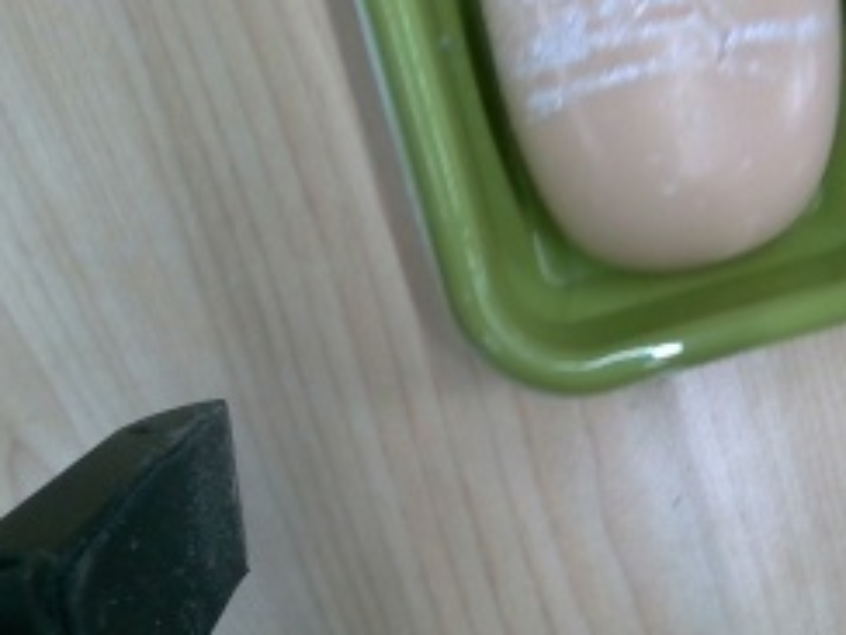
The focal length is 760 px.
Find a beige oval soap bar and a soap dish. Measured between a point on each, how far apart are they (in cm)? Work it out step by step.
Beige oval soap bar: pixel (670, 91), depth: about 11.3 cm
Soap dish: pixel (584, 327), depth: about 12.3 cm
Gap across the image: about 3.7 cm
Depth gap = 12.3 - 11.3 = 1.0 cm
Distance = sqrt(gap across the image^2 + depth gap^2) = sqrt(3.7^2 + 1.0^2) = 3.8 cm
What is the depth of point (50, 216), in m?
0.14
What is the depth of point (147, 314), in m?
0.15
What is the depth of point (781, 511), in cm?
16.7
